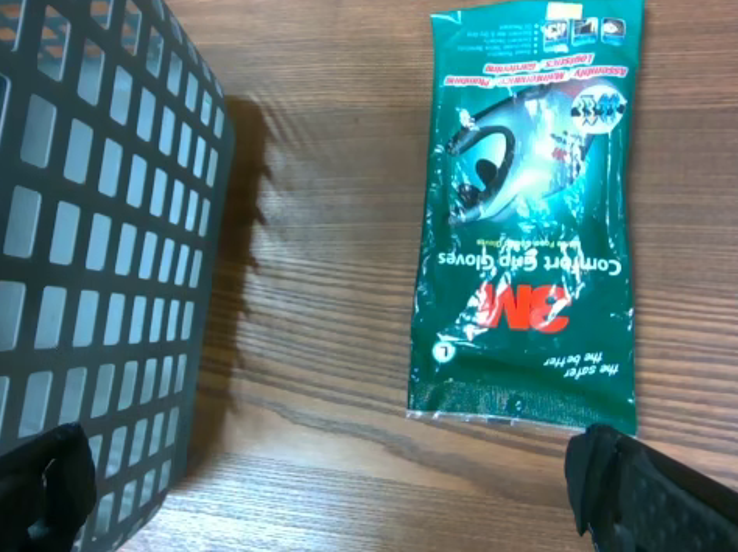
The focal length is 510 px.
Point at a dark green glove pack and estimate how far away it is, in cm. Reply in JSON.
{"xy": [533, 210], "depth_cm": 33.7}
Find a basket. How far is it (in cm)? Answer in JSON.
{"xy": [42, 226], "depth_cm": 20.1}
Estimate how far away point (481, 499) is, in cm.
33.9
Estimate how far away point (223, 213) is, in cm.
41.2
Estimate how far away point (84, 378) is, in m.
0.24
